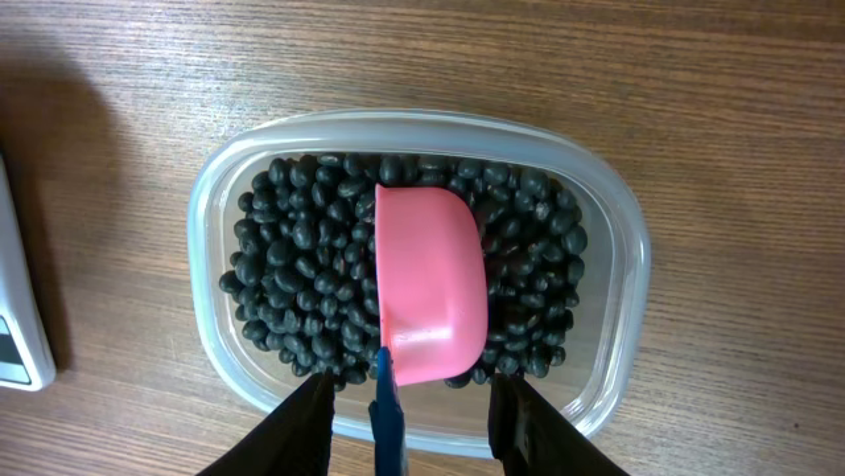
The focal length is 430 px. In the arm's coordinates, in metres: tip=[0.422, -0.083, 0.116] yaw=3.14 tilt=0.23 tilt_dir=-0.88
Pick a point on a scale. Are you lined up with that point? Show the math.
Scale: at (28, 368)
Where the gripper would land: (437, 317)
Error right in the picture ≈ -0.272 m
Error up in the picture ≈ -0.092 m
Picture right, in the arm's axes = (cos(yaw), sin(yaw)) = (cos(3.14), sin(3.14)) = (-1.000, 0.002)
Picture up, in the arm's axes = (-sin(yaw), cos(yaw)) = (-0.002, -1.000)
Move = error right × picture right + error up × picture up = -0.272 × (-1.000, 0.002) + (-0.092) × (-0.002, -1.000) = (0.272, 0.091) m
New position = tip + move = (0.422, -0.083) + (0.272, 0.091) = (0.694, 0.008) m
Length of the move = √(0.272² + 0.091²) = 0.287 m
Lined up (within 0.02 m)? 0.287 ≥ 0.02, so no
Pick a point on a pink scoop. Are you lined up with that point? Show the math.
Pink scoop: at (429, 262)
Where the gripper would land: (437, 317)
Error right in the picture ≈ -0.004 m
Error up in the picture ≈ 0.015 m
Picture right, in the arm's axes = (cos(yaw), sin(yaw)) = (cos(3.14), sin(3.14)) = (-1.000, 0.002)
Picture up, in the arm's axes = (-sin(yaw), cos(yaw)) = (-0.002, -1.000)
Move = error right × picture right + error up × picture up = -0.004 × (-1.000, 0.002) + 0.015 × (-0.002, -1.000) = (0.004, -0.015) m
New position = tip + move = (0.422, -0.083) + (0.004, -0.015) = (0.426, -0.098) m
Length of the move = √(0.004² + (-0.015)²) = 0.016 m
Lined up (within 0.02 m)? 0.016 < 0.02, so yes
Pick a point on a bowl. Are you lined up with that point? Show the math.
Bowl: at (582, 388)
Where the gripper would land: (437, 317)
Error right in the picture ≈ 0.050 m
Error up in the picture ≈ -0.033 m
Picture right, in the arm's axes = (cos(yaw), sin(yaw)) = (cos(3.14), sin(3.14)) = (-1.000, 0.002)
Picture up, in the arm's axes = (-sin(yaw), cos(yaw)) = (-0.002, -1.000)
Move = error right × picture right + error up × picture up = 0.050 × (-1.000, 0.002) + (-0.033) × (-0.002, -1.000) = (-0.050, 0.033) m
New position = tip + move = (0.422, -0.083) + (-0.050, 0.033) = (0.372, -0.050) m
Length of the move = √((-0.050)² + 0.033²) = 0.060 m
Lined up (within 0.02 m)? 0.060 ≥ 0.02, so no
